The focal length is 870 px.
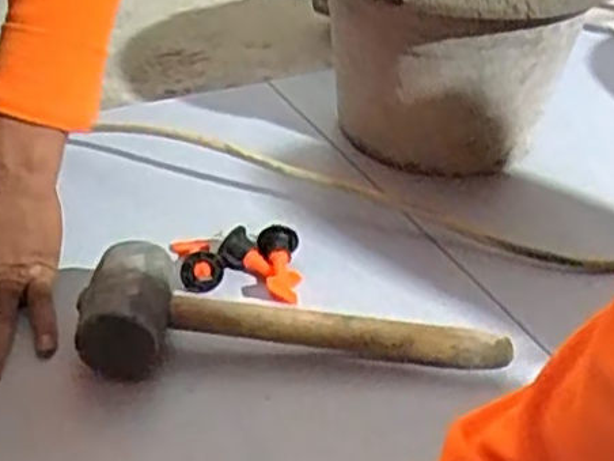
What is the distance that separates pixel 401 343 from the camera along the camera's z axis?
0.61 meters

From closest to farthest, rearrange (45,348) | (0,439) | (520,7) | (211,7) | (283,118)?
(0,439) → (45,348) → (520,7) → (283,118) → (211,7)

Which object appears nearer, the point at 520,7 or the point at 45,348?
the point at 45,348

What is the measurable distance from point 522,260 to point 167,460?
361mm

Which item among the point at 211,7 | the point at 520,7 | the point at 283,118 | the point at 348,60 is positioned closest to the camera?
the point at 520,7

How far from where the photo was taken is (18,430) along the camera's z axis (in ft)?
1.84

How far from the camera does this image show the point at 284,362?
62.3 centimetres

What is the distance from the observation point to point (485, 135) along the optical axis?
81.2 centimetres

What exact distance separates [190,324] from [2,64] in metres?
0.22

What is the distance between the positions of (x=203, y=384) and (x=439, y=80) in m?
0.35

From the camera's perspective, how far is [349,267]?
0.72 metres

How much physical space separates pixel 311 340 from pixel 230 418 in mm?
81

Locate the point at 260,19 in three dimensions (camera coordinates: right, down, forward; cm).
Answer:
(-6.6, -29.7, 122.0)

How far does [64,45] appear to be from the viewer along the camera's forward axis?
0.63 metres

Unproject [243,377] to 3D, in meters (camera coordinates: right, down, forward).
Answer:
(-0.044, 0.102, 0.609)

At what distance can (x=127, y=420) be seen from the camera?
0.58 meters

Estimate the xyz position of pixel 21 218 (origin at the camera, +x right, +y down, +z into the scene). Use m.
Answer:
(-0.207, -0.009, 0.624)

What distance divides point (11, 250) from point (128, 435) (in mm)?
165

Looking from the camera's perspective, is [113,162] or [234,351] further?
[113,162]

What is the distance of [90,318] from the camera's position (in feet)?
1.84

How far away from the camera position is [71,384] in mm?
594

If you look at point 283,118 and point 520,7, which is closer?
point 520,7

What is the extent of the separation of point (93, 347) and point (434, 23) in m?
0.38
